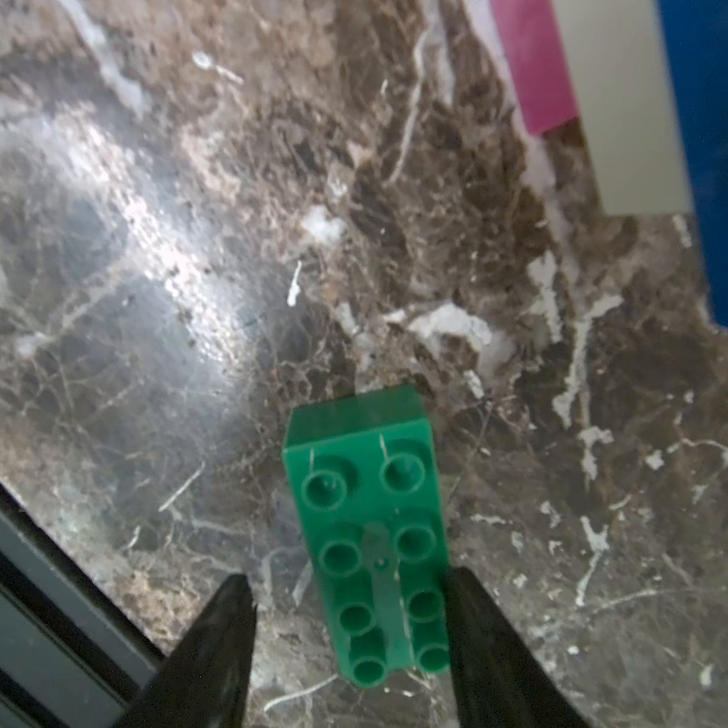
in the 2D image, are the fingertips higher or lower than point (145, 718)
higher
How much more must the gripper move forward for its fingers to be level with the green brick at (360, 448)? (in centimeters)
0.5 centimeters
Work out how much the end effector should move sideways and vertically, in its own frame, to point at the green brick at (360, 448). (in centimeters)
0.2 centimeters right, 3.6 centimeters up
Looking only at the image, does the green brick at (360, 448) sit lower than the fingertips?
no
